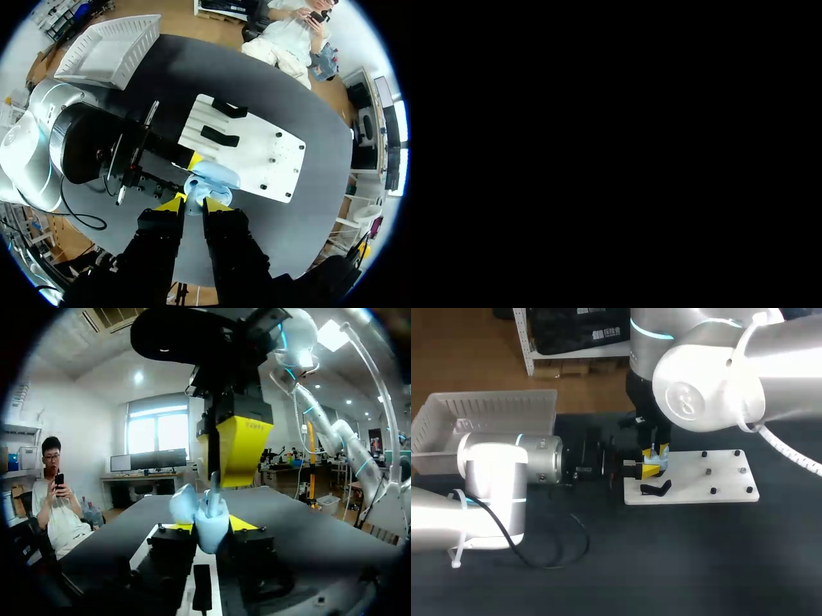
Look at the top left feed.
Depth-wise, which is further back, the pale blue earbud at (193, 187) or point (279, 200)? Point (279, 200) lies farther out.
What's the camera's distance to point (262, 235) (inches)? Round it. Close to 10 inches.
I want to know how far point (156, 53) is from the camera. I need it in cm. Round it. About 29 centimetres.
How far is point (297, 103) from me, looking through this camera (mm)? The camera is 285 millimetres from point (297, 103).
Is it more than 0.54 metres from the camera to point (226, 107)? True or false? False.
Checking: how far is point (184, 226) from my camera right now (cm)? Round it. Point (184, 226) sits about 26 centimetres away.
